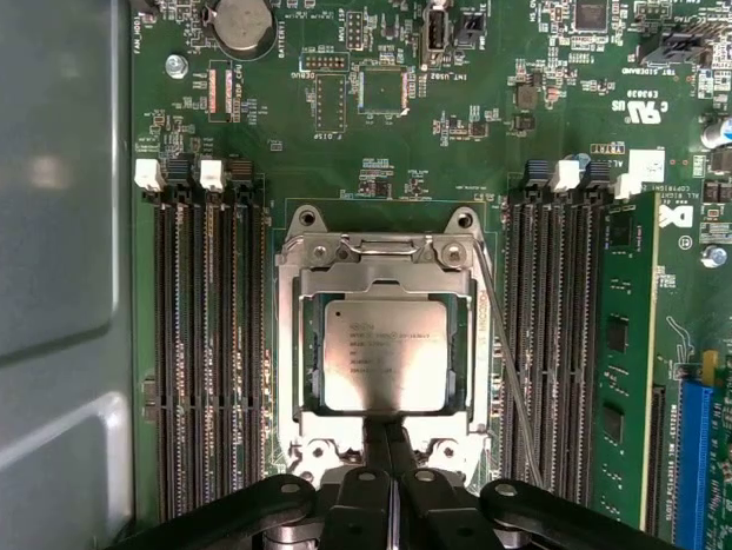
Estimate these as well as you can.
Point to a thin socket lever rod. It may not be in the frame, in which case answer "unknown".
(504, 345)
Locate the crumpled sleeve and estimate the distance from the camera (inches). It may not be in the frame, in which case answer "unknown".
unknown
Point to the green motherboard, then give the depth in inches. It may not be in the frame, in which case answer "unknown".
(338, 131), 7 inches
I'd like the distance from the camera to the cpu. Report lengths in inches. No need to be exact. It may not be in the frame, in which case answer "unknown".
6 inches
